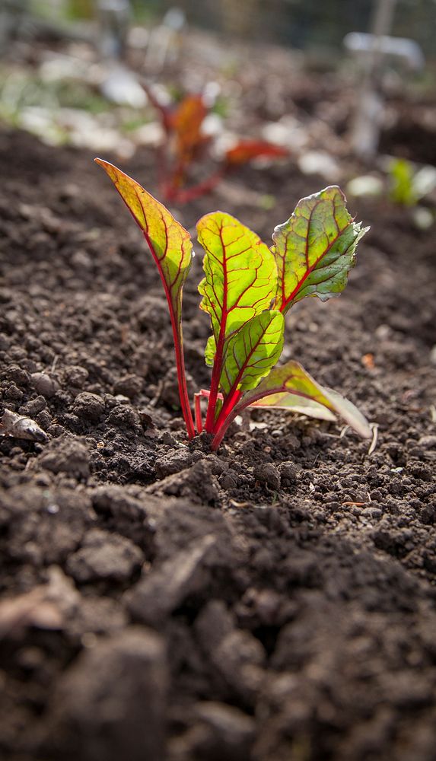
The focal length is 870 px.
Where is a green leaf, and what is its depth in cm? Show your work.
Position in the image: (233, 274)
Edges: (221, 356), (229, 214)
Apparent size = sqrt((229 - 221)^2 + (356 - 214)^2) = 142 px
Actual size ≈ 5.6 cm
Distance = focal length * actual size / apparent size = 870 * 5.6 / 142 = 34.3 cm
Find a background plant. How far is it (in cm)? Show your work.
Position in the image: (196, 148)
Edges: (143, 86), (283, 156)
Apparent size = sqrt((283 - 143)^2 + (156 - 86)^2) = 157 px
Actual size ≈ 12.4 cm
Distance = focal length * actual size / apparent size = 870 * 12.4 / 157 = 68.7 cm
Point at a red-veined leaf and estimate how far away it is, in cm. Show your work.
Position in the image: (163, 256)
Edges: (116, 167), (193, 432)
Apparent size = sqrt((193 - 116)^2 + (432 - 167)^2) = 276 px
Actual size ≈ 11.0 cm
Distance = focal length * actual size / apparent size = 870 * 11.0 / 276 = 34.7 cm
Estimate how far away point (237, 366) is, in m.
0.364
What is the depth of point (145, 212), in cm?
34.3
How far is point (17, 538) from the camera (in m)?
0.301
